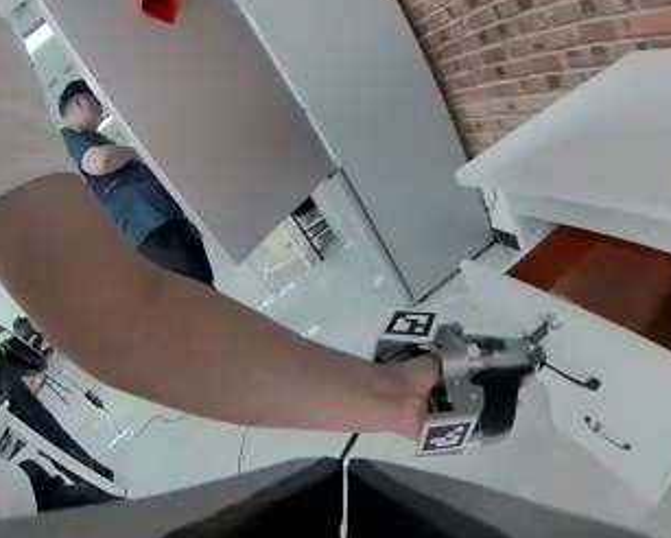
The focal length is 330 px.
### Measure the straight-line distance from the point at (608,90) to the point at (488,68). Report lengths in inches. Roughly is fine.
About 27 in.

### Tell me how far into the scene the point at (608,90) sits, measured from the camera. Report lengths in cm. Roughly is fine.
About 40 cm.

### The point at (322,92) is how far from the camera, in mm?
About 1032 mm.

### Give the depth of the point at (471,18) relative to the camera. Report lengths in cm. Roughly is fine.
About 88 cm.

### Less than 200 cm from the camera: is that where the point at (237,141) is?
Yes.

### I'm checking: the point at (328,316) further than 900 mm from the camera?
Yes.

